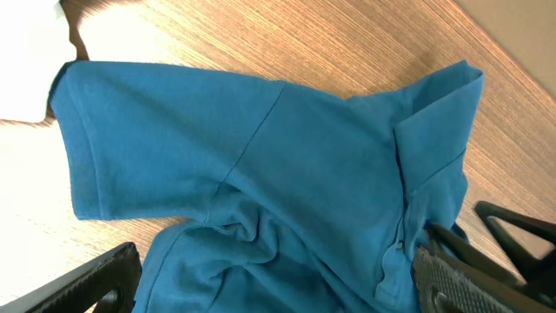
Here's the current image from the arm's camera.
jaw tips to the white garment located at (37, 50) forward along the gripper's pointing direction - 171 mm
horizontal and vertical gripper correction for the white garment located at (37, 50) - 196 mm left and 50 mm up
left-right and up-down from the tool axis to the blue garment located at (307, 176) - 31 mm right and 74 mm down
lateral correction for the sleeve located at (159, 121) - left
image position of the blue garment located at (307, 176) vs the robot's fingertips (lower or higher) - higher
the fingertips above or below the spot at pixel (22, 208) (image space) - below
